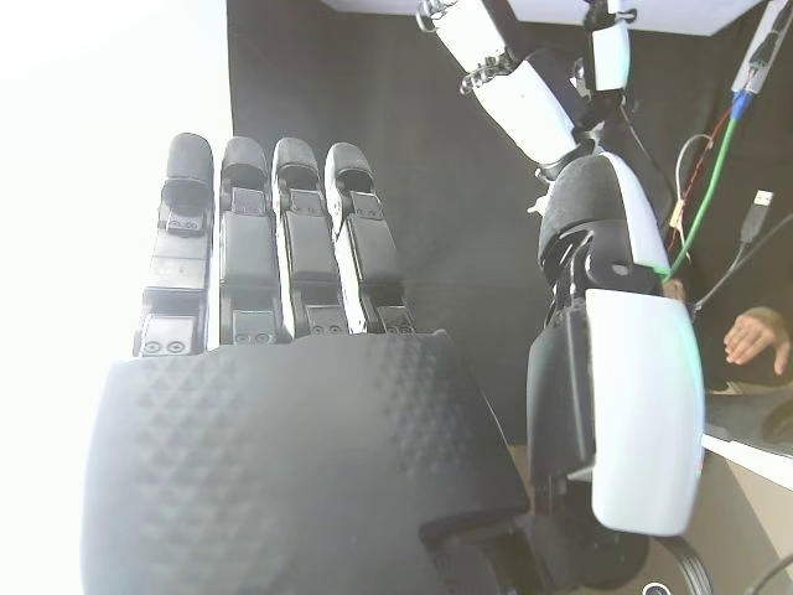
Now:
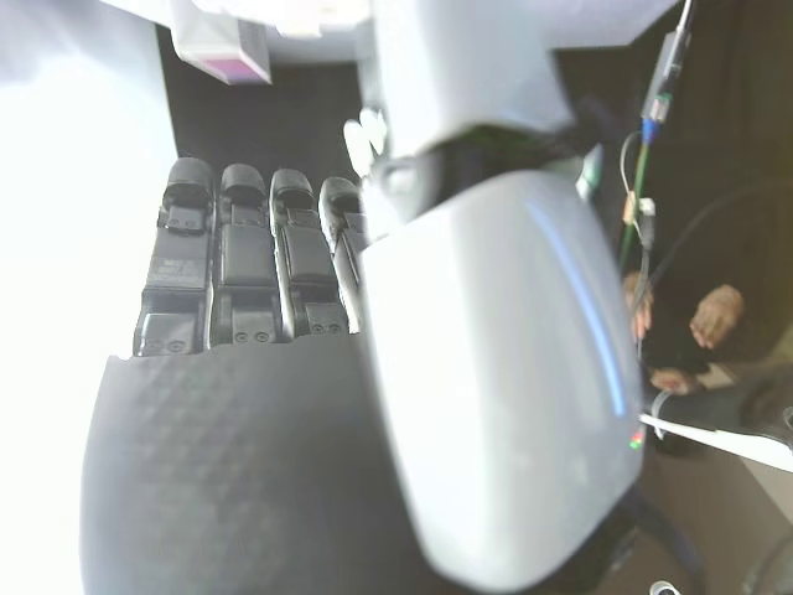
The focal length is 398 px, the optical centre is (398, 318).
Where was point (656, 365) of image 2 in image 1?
hidden
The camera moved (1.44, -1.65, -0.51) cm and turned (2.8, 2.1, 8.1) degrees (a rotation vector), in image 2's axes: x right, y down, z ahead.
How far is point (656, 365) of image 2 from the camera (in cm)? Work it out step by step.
Same point in image 1: hidden, so can't triangulate
Estimated depth: about 56.0 cm
